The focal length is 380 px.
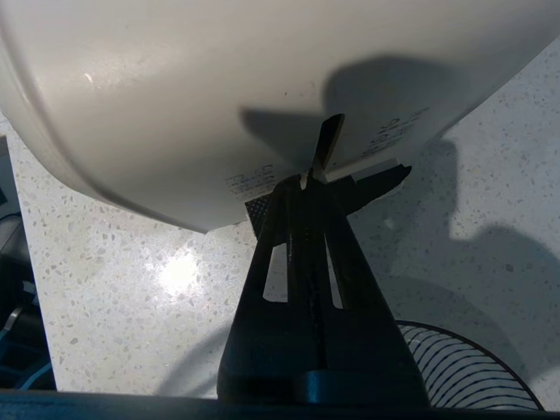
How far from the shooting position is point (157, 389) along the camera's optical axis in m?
0.218

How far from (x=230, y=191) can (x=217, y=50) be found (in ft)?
0.174

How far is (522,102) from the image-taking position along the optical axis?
235mm

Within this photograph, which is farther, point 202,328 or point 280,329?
point 202,328

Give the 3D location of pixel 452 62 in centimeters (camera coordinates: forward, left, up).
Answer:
(7.5, -3.4, 2.9)

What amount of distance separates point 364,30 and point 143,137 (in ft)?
0.140

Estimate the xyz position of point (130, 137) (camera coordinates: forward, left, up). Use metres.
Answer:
(0.068, 0.028, 0.013)

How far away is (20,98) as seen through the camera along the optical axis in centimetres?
6.3

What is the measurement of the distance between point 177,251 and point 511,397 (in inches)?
7.87

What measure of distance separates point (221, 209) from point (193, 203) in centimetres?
2.3

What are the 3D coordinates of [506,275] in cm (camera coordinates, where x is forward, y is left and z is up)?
(23.0, -13.5, -3.9)

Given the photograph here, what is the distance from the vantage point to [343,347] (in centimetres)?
7.2

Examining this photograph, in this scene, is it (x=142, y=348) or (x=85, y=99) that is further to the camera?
(x=142, y=348)

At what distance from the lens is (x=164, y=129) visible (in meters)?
0.067

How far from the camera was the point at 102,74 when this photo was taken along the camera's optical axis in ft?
0.202

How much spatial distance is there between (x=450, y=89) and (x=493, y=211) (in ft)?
0.565

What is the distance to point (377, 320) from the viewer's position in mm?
77

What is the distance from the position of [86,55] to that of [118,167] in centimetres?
2.2

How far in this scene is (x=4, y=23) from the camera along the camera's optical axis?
0.059 metres

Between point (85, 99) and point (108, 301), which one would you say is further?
point (108, 301)

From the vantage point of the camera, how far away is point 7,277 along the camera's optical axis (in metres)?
0.784
